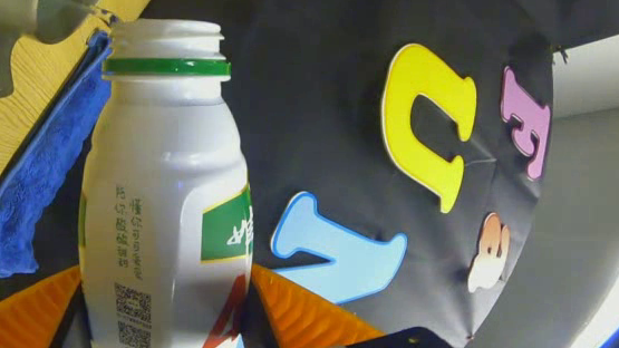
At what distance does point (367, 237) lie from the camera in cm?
62.7

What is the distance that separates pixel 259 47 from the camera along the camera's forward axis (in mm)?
544

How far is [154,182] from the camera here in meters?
0.076

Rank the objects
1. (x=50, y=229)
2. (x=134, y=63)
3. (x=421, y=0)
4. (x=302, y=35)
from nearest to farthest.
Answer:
1. (x=134, y=63)
2. (x=50, y=229)
3. (x=302, y=35)
4. (x=421, y=0)

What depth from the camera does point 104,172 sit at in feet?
0.248

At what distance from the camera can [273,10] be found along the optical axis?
602 millimetres

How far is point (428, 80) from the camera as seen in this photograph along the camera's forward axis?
0.704m

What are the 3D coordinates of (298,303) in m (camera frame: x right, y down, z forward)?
(0.000, 0.049, 0.113)

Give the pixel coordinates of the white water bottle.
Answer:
(166,196)

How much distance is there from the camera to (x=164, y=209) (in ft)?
0.254

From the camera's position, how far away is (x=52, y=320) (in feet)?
0.255

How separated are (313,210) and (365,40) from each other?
0.365m

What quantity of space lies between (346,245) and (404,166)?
19.4 centimetres

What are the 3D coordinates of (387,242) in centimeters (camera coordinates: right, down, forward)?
(15.5, 14.6, 65.5)

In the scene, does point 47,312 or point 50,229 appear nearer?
point 47,312

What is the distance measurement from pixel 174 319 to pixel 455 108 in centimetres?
78.3

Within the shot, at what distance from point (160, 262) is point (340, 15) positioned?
2.159ft

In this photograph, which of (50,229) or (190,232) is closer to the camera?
(190,232)
